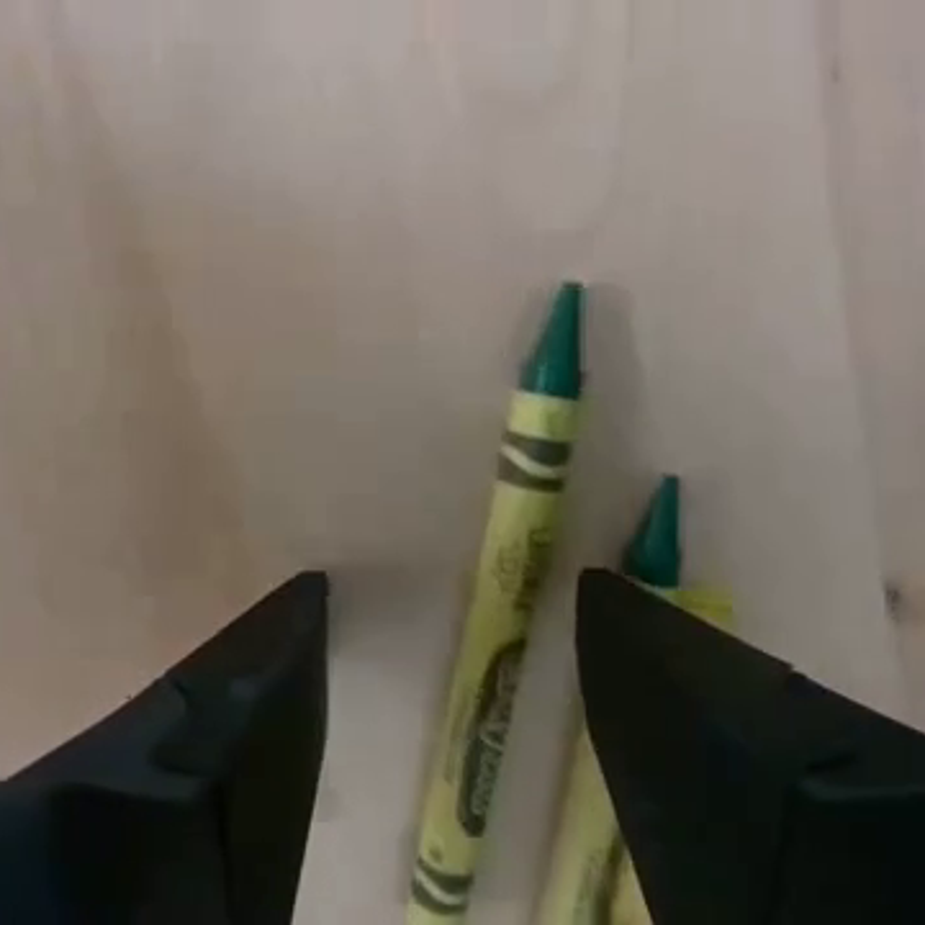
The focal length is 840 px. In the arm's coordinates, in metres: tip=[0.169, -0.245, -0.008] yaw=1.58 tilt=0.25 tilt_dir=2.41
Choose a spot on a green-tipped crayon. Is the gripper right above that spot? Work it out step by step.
Green-tipped crayon: at (512, 556)
Spot straight below the gripper: (459, 614)
Gap right in the image ≈ 0.006 m
Gap up in the image ≈ 0.008 m
Image right, in the arm's axes = (cos(yaw), sin(yaw)) = (cos(1.58), sin(1.58)) = (-0.009, 1.000)
Image up, in the arm's axes = (-sin(yaw), cos(yaw)) = (-1.000, -0.009)
Move = gap right × image right + gap up × image up = 0.006 × (-0.009, 1.000) + 0.008 × (-1.000, -0.009) = (-0.008, 0.006) m
Target = tip + move = (0.169, -0.245) + (-0.008, 0.006) = (0.161, -0.239) m
Distance to move = √((-0.008)² + 0.006²) = 0.010 m
Lined up (within 0.02 m)? 0.010 < 0.02, so yes
